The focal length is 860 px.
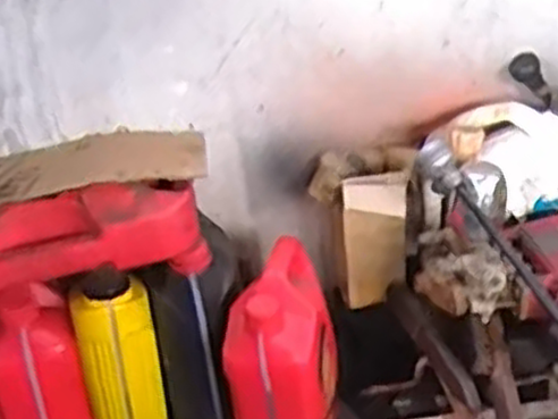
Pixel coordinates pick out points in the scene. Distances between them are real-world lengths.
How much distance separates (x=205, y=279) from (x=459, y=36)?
466mm

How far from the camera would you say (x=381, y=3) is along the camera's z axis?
1111mm

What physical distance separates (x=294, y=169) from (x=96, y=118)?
264 mm

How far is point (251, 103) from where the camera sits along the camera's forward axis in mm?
1163

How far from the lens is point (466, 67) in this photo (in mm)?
1178

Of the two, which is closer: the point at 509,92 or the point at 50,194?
the point at 50,194

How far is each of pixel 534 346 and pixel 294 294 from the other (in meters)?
0.316

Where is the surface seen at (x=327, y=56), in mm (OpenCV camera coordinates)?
(65, -200, 1142)

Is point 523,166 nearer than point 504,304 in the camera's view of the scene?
No

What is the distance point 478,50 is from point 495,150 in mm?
140

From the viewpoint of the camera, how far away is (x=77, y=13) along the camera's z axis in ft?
3.649

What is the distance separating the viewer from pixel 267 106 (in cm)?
116.9

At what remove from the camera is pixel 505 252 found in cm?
103.7

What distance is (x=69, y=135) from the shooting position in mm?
1188

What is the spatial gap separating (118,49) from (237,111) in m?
0.171

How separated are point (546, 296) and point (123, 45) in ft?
1.942

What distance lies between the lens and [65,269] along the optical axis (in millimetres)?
1066

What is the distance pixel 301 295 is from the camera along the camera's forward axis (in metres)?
1.115

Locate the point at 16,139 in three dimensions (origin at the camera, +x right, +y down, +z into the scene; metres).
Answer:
(-0.323, -0.088, 1.169)

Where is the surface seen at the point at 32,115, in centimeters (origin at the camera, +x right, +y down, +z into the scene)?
(-29.9, -11.6, 114.9)
